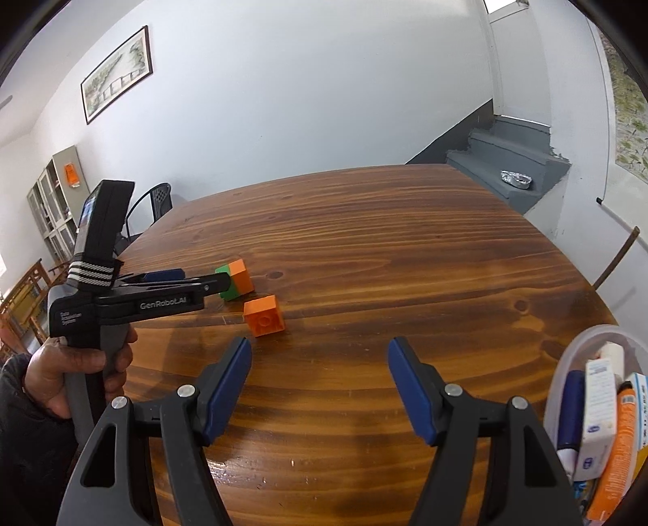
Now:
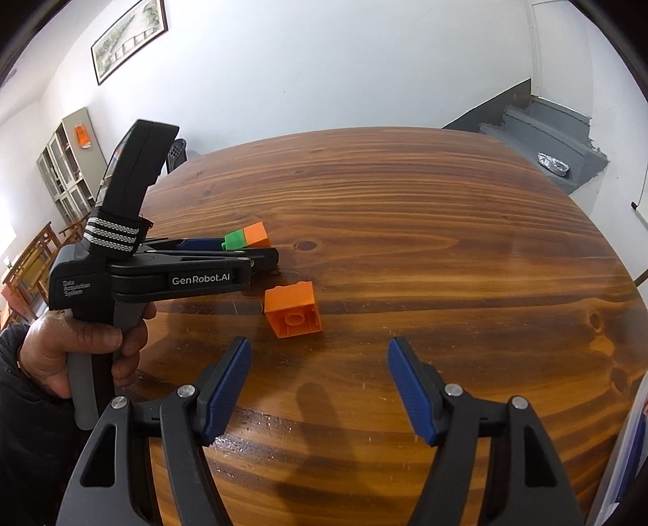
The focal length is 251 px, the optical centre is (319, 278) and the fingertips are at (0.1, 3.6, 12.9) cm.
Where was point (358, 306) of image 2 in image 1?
[310, 312]
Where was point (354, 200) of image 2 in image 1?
[314, 238]
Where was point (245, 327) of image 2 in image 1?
[233, 334]
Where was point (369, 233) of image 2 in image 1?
[323, 262]
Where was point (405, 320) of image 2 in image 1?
[343, 319]
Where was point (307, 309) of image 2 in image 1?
[272, 313]
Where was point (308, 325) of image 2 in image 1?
[274, 326]
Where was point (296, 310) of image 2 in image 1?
[264, 313]
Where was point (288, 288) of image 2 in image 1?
[259, 300]
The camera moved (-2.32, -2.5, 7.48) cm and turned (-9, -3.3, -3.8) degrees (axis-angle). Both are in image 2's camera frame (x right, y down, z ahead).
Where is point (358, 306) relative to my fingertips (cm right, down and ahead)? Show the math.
Match in image 1: (310, 312)
Lens distortion: small
Without the rotation = (310, 312) rotated by (9, 3.3, 3.8) degrees = (324, 272)
Shift in x = 324 - 358 = -34 px
Pixels from centre = 324 - 319 = 5 px
Depth = (focal length · move right - pixels from centre · move ahead) / shift = (251 · (-2.32) - 5 · 7.48) / (-34) = (-582.32 - 37.4) / (-34) = -619.72 / (-34) = 18.2 cm
Right of the camera = (x - centre x) · depth / focal length = (358 - 319) · 18.2 / 251 = 2.8 cm
Down from the camera = (y - centre y) · depth / focal length = (306 - 278) · 18.2 / 251 = 2.0 cm
From the fingertips = (right, down, depth) - fingertips = (2.8, 2.0, 18.2) - (0.1, 3.6, 12.9) = (2.7, -1.6, 5.3) cm
Between the fingers? no
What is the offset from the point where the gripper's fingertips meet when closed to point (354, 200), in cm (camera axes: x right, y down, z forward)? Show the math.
Match in image 1: (314, 238)
Lens distortion: too large to triangulate
Estimated depth ≈ 28.5 cm
Right of the camera ≈ 4.1 cm
Down from the camera ≈ -9.2 cm
From the fingertips = (right, down, depth) - fingertips = (4.1, -9.2, 28.5) - (0.1, 3.6, 12.9) = (4.0, -12.8, 15.6) cm
Between the fingers? no
